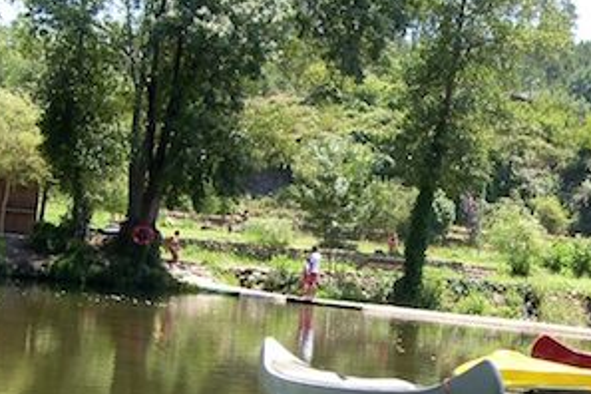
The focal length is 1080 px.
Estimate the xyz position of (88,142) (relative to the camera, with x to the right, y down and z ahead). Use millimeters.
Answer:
(-6612, -1719, 35738)

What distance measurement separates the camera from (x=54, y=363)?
16143 millimetres

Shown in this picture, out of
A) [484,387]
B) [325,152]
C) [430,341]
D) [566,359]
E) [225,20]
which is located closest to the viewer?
[484,387]

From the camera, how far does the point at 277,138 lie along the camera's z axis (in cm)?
3640

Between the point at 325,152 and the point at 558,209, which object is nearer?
the point at 325,152

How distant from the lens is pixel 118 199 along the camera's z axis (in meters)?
42.4

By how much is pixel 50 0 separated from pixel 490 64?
550 inches

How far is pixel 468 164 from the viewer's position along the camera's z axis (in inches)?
1398

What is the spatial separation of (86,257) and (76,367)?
18770 mm

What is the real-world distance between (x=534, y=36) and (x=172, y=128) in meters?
12.1

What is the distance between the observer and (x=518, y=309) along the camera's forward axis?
117ft

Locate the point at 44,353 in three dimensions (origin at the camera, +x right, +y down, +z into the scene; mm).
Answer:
(-3903, 2451, 17148)

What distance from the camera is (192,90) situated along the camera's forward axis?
33752mm

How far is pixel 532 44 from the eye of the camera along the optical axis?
3554 centimetres

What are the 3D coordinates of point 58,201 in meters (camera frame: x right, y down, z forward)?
(-10.93, 0.29, 51.46)

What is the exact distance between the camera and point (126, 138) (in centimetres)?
3651

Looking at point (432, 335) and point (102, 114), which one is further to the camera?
point (102, 114)

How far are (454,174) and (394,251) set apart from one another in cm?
1041

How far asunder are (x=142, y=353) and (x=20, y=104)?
1016 inches

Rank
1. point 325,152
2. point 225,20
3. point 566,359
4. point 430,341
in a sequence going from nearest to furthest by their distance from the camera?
1. point 566,359
2. point 430,341
3. point 225,20
4. point 325,152

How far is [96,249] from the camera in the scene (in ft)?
115

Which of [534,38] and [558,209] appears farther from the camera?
[558,209]

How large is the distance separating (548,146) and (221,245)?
32.3 m
